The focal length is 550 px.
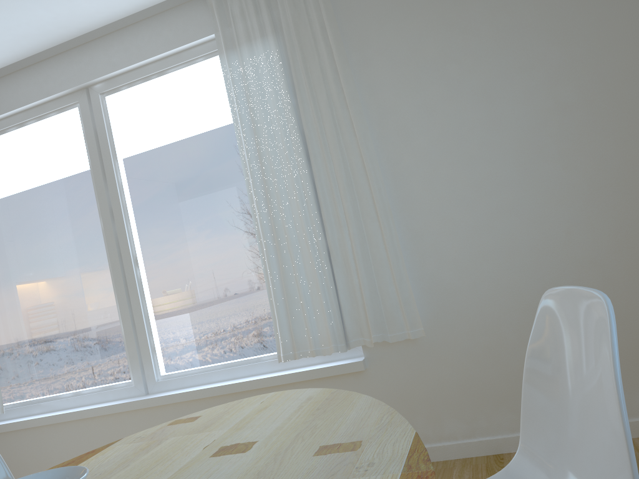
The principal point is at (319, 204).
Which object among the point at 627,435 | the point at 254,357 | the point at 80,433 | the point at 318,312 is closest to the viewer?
the point at 627,435

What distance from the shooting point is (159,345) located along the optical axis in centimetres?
328

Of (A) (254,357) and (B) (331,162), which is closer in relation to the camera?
(B) (331,162)

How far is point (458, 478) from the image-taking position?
2464 millimetres

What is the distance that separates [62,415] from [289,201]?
193 centimetres

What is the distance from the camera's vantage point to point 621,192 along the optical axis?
2499 millimetres

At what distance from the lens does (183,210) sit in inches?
128

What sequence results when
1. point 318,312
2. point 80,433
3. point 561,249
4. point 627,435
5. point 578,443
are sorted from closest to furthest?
point 627,435 < point 578,443 < point 561,249 < point 318,312 < point 80,433

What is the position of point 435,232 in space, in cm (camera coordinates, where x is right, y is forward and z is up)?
(58, 274, -14)

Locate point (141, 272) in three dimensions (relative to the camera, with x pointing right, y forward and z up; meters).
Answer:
(-1.07, 3.33, -0.41)

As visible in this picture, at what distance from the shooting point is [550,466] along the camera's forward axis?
1.26m

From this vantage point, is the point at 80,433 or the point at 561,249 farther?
the point at 80,433

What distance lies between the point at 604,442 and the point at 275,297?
1.95 metres

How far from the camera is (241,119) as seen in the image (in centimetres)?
299

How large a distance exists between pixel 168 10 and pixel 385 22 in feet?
4.26

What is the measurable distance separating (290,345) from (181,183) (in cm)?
116

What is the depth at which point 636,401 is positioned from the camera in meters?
2.46

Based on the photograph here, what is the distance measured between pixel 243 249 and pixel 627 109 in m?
2.05

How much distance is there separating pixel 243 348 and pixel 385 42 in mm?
1839

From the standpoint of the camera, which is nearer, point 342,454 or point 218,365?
point 342,454

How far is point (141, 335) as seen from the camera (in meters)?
3.29

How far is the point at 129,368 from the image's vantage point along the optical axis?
3.32m

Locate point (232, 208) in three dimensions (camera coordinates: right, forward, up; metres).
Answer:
(-0.50, 3.17, -0.02)
